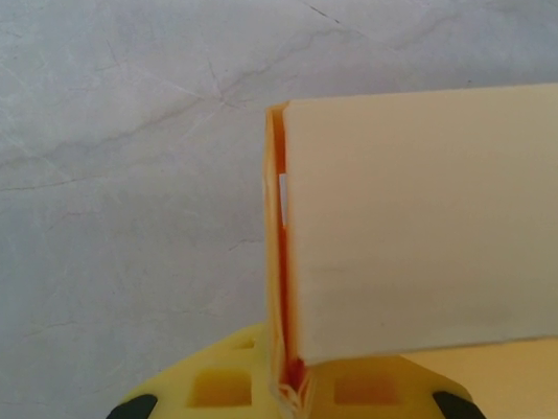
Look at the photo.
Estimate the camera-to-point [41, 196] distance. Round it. 0.17 m.
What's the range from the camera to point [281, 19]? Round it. 0.20 m.
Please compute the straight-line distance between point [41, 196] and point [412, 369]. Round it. 0.16 m.
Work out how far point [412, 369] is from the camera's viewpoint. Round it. 0.07 m.
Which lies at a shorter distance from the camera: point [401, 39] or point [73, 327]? Point [73, 327].
